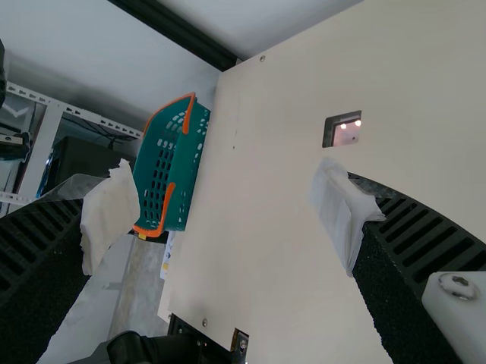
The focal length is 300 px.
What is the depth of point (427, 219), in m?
0.078
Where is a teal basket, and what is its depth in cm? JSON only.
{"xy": [175, 152], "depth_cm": 71.5}
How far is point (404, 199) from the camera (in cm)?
8.8
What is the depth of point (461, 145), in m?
0.321
